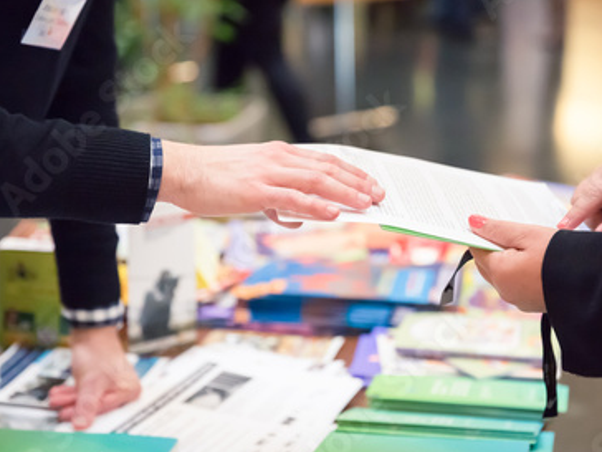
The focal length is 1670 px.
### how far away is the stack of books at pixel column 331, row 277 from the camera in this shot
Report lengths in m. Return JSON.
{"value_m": 1.98}

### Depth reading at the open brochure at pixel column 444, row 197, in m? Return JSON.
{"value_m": 1.57}

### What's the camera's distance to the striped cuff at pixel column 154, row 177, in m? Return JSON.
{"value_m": 1.51}

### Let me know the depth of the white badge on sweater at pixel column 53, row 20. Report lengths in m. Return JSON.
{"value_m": 1.64}

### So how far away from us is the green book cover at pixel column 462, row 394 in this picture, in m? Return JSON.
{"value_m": 1.71}

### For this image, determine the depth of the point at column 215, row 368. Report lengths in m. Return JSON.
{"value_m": 1.82}

